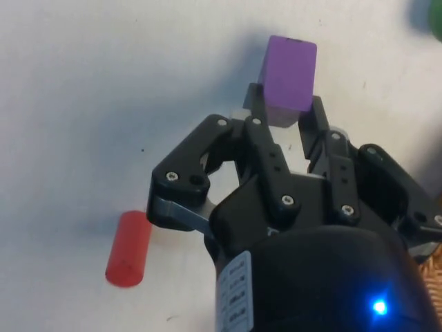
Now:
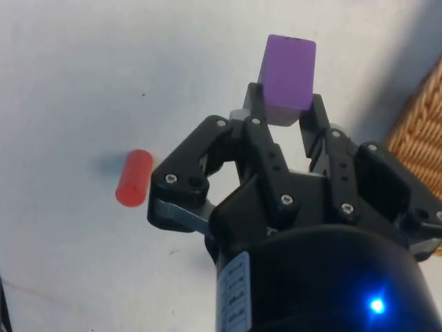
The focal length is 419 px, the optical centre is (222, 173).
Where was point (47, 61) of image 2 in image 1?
[19, 108]
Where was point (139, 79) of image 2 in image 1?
[137, 130]
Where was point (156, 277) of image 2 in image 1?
out of view
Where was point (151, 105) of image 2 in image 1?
[151, 160]
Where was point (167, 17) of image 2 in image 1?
[176, 59]
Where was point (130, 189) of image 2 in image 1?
[123, 269]
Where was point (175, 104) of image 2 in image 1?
hidden
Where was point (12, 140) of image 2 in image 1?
out of view
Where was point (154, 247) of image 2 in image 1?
[148, 313]
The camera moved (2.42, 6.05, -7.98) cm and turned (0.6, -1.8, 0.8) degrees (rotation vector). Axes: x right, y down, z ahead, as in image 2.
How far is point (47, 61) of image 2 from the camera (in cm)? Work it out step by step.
Match in image 1: (19, 108)
Lens distortion: small
With the camera's turn undone = (19, 108) rotated by (-0.6, 1.8, -0.8) degrees = (34, 116)
Disparity in y = 116 - 61 = 55 px
Pixels from centre = 116 - 173 = -57 px
Depth = (focal length * move down - pixels from centre * move ahead) / disparity = (419 * 6.05 - (-57) * (-7.98)) / 55 = (2534.95 - 454.86) / 55 = 2080.09 / 55 = 37.8 cm
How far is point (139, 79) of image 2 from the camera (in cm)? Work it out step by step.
Match in image 1: (137, 130)
Lens distortion: small
With the camera's turn undone = (137, 130) rotated by (-0.6, 1.8, -0.8) degrees = (150, 136)
Disparity in y = 136 - 79 = 57 px
Pixels from centre = 136 - 173 = -37 px
Depth = (focal length * move down - pixels from centre * move ahead) / disparity = (419 * 6.05 - (-37) * (-7.98)) / 57 = (2534.95 - 295.26) / 57 = 2239.69 / 57 = 39.3 cm
